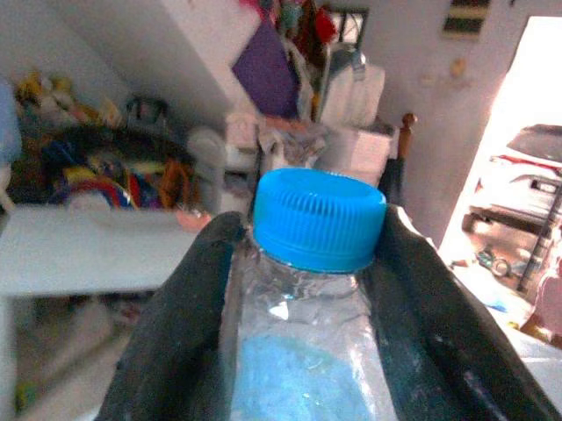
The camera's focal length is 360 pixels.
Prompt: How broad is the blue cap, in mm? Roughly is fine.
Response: 29 mm

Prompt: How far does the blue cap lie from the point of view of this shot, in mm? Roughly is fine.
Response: 72 mm

